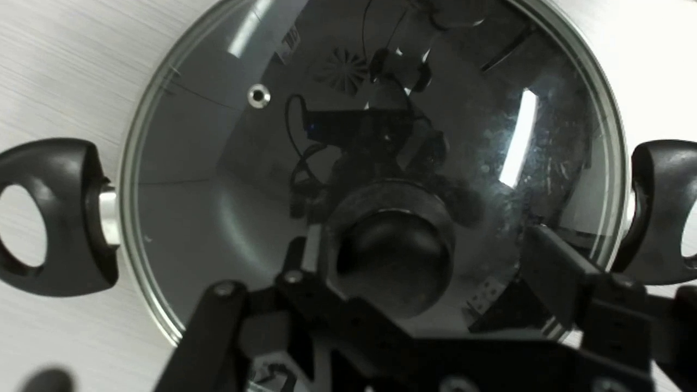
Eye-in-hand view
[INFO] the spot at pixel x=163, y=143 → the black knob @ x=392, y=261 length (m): 0.118
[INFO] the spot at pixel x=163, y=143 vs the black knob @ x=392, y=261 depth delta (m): 0.037
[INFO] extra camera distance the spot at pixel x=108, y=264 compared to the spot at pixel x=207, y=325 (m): 0.109
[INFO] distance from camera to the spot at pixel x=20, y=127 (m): 0.298
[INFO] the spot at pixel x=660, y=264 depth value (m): 0.210
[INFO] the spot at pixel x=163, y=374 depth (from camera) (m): 0.083
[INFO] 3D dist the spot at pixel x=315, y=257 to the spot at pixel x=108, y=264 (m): 0.136
